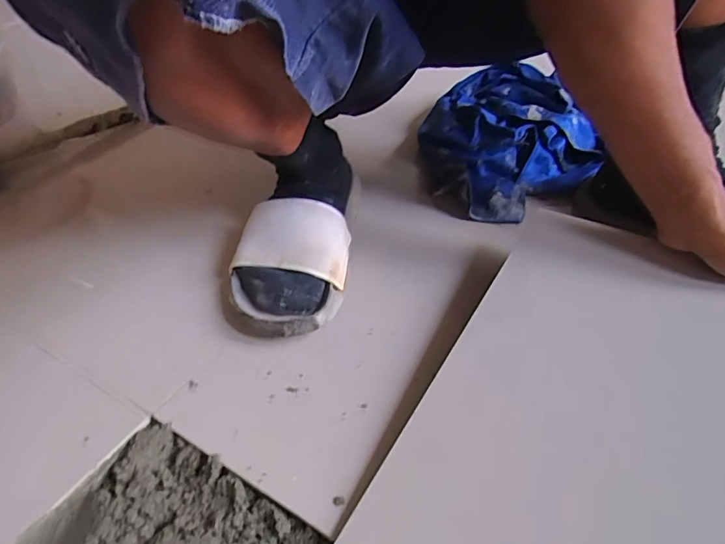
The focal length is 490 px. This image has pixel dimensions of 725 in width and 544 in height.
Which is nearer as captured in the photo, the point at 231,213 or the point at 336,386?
the point at 336,386

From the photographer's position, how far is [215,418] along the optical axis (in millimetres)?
376

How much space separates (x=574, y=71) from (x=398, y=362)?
26.3cm

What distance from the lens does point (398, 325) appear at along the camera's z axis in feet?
1.455

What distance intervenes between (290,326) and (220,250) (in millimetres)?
163

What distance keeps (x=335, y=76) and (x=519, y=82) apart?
44.5cm

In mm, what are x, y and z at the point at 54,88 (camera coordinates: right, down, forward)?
(-510, -305, 808)

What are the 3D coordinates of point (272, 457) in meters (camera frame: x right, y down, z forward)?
(-0.065, 0.134, 0.351)

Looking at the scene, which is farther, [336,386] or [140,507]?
[336,386]

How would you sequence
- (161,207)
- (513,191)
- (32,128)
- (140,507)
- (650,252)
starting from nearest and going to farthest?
(140,507), (650,252), (513,191), (161,207), (32,128)

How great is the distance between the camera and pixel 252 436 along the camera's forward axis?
0.363 meters

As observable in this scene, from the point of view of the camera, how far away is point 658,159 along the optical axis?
375mm

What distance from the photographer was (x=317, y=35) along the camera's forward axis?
10.79 inches

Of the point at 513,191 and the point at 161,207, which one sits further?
the point at 161,207

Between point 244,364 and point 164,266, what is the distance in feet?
0.595

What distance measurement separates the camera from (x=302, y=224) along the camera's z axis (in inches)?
17.98

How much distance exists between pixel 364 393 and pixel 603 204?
1.049 feet

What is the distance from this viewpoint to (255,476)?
13.41 inches

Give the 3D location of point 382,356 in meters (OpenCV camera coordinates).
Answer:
(0.017, 0.072, 0.416)

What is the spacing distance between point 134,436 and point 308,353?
0.146 meters

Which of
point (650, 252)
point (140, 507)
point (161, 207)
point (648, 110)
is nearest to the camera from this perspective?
point (140, 507)

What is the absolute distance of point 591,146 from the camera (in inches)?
24.81

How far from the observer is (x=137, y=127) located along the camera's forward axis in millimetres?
747
